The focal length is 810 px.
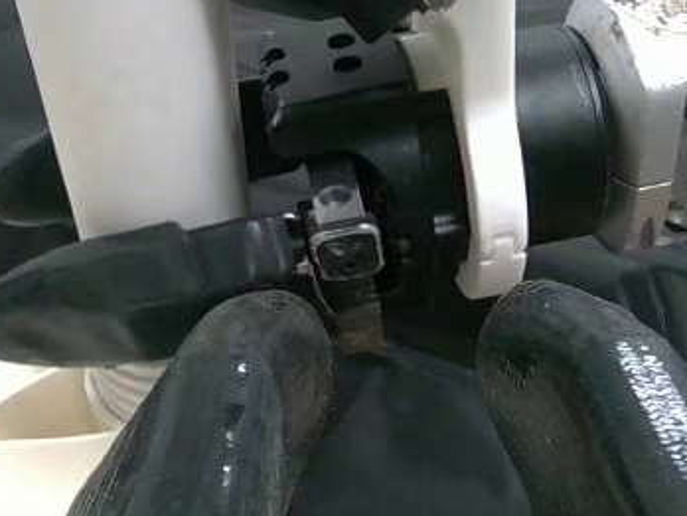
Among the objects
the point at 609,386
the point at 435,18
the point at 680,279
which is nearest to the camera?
the point at 609,386

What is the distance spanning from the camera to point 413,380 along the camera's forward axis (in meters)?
0.238

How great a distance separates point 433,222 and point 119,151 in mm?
64

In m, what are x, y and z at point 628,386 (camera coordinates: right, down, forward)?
(0.024, 0.011, 0.068)

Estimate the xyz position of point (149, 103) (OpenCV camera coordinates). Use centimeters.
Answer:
(-3.7, -3.0, 15.6)

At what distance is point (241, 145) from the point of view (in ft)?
0.574

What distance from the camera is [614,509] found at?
0.063m

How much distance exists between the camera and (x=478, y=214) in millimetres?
155

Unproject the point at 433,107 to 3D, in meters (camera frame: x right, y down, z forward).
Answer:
(0.018, -0.029, 0.158)

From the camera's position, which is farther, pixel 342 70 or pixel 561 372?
pixel 342 70

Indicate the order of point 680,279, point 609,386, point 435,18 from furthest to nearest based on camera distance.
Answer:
point 680,279 > point 435,18 > point 609,386

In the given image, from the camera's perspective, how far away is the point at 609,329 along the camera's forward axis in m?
0.077

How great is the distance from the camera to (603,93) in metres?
0.172

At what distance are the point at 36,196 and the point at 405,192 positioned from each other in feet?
0.307

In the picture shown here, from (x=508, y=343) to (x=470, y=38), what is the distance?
0.226ft

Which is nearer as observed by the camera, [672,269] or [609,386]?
[609,386]

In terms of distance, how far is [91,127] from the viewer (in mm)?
159

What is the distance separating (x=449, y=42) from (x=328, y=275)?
48 millimetres

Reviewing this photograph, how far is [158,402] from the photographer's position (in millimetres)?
70

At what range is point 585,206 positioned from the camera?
17.9 centimetres

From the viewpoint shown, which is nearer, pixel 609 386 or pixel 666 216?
pixel 609 386

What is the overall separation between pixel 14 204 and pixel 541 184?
0.125 metres
